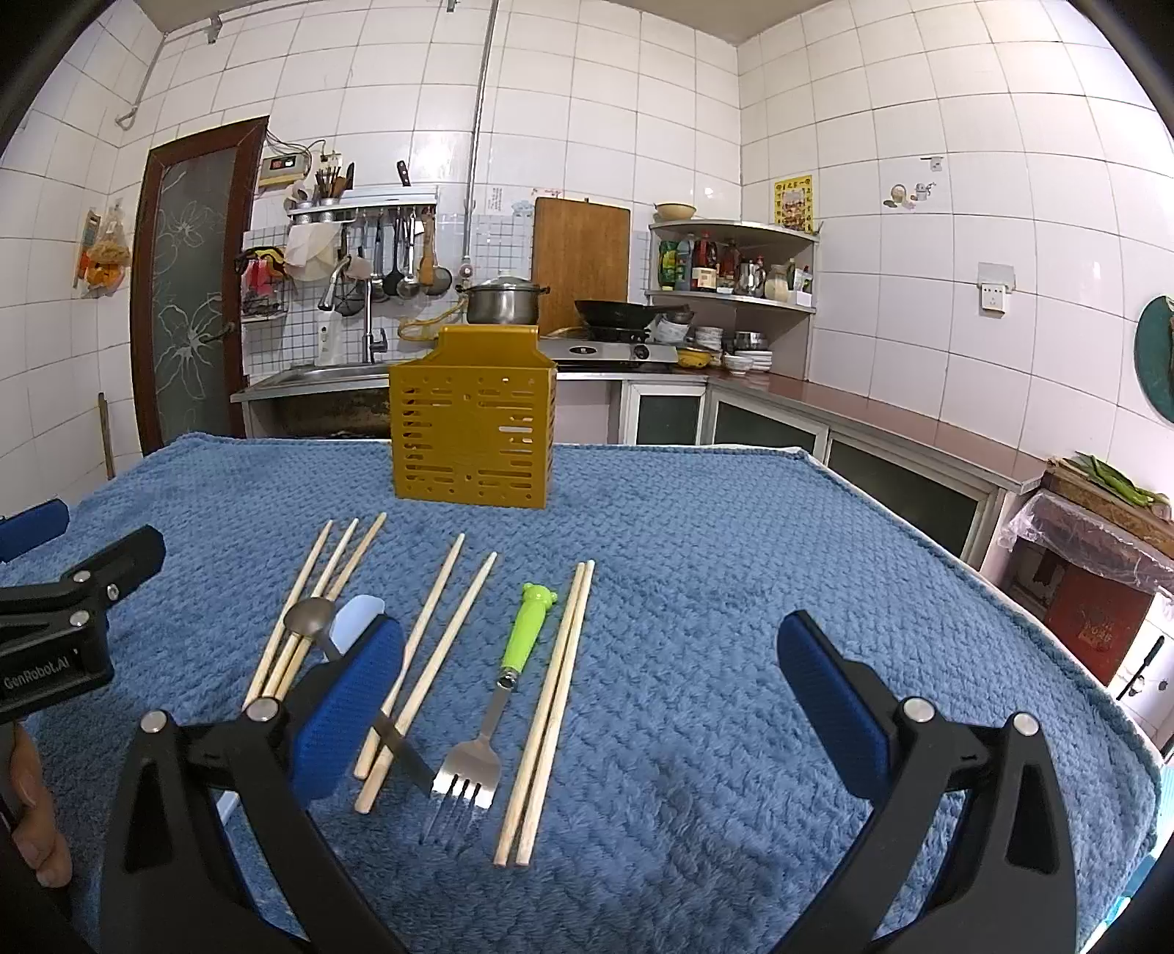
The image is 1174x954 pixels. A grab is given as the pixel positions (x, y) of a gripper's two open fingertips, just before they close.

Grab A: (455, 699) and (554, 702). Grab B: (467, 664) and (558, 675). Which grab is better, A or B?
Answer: B

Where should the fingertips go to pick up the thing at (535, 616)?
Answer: [[492, 633], [555, 645]]

